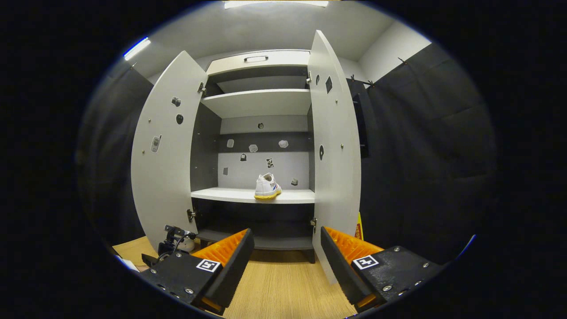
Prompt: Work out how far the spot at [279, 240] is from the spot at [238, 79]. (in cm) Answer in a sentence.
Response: Measured point to point, the spot at [279, 240] and the spot at [238, 79] are 89.7 centimetres apart.

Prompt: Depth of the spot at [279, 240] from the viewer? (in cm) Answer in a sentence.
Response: The spot at [279, 240] has a depth from the camera of 51.1 centimetres.

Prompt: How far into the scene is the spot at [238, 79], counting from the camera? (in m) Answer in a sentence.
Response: The range from the camera to the spot at [238, 79] is 0.592 metres.

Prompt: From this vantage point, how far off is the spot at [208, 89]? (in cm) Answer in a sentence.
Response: From where the picture was taken, the spot at [208, 89] is about 53.8 centimetres away.

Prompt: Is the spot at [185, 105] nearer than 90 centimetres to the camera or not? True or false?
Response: true

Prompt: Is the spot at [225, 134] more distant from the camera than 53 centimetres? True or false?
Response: true

